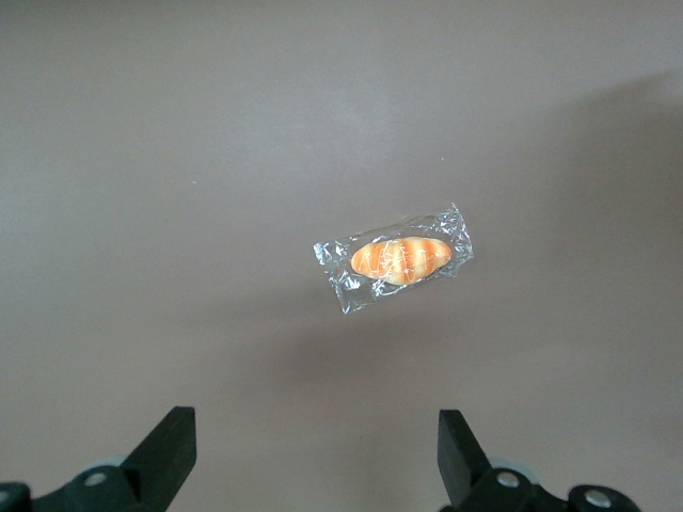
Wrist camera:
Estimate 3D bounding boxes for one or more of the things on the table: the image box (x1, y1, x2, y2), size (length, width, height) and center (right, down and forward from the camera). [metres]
plastic wrapped bread: [314, 204, 473, 314], [0.201, 0.099, 0.028], [0.076, 0.002, 0.550] m

